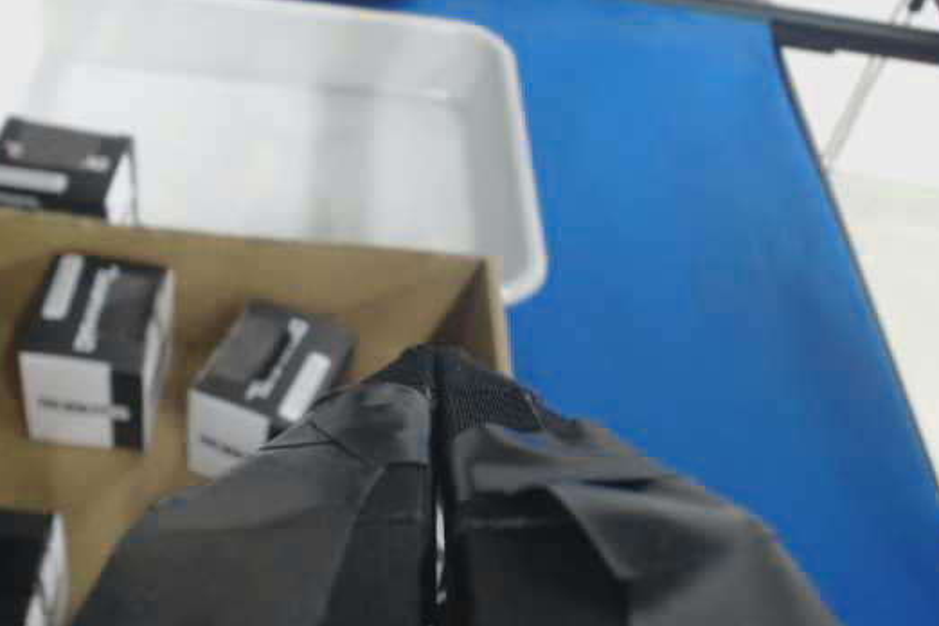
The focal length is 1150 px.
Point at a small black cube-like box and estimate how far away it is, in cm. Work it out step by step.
Pixel: (98, 328)
Edge pixels: (81, 443), (106, 258)
Apparent size = sqrt((106 - 81)^2 + (443 - 258)^2) = 187 px
Physical size: about 7.5 cm
Depth = focal length * physical size / apparent size = 1150 * 7.5 / 187 = 46.1 cm
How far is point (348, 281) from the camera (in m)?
0.481
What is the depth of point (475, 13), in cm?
70.8
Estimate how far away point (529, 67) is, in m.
0.681
